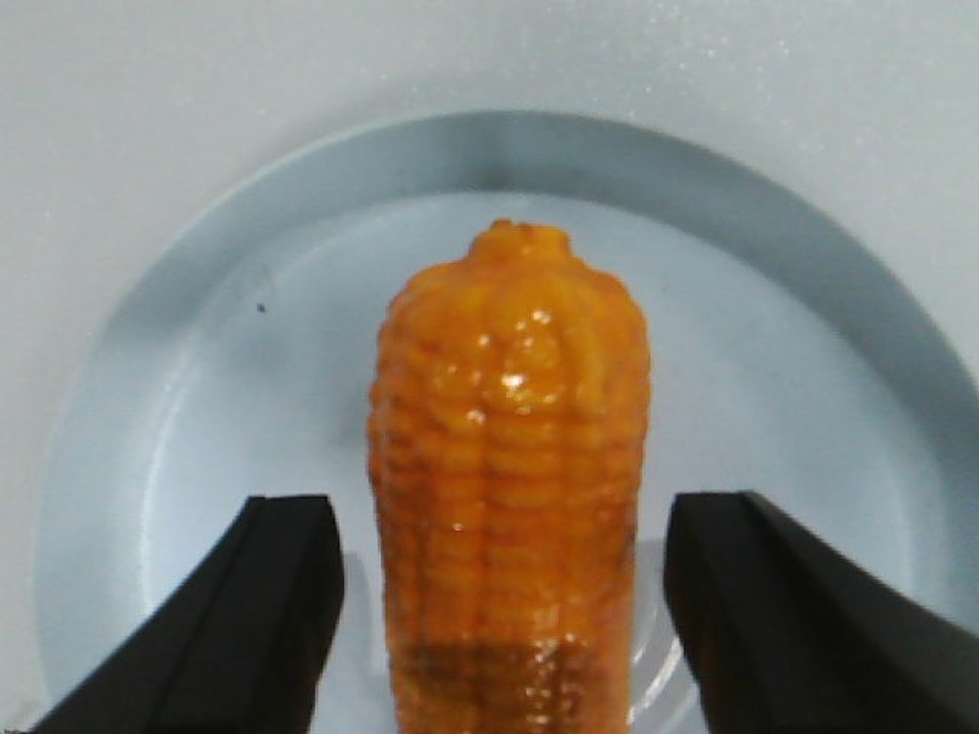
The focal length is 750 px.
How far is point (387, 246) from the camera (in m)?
0.16
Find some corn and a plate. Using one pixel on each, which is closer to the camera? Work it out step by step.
Corn: at (511, 389), depth: about 10.3 cm
Plate: at (811, 389), depth: about 15.0 cm
Compare the depths: 10.3 < 15.0
Closer: corn
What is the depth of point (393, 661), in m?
0.12
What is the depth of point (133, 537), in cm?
16.2
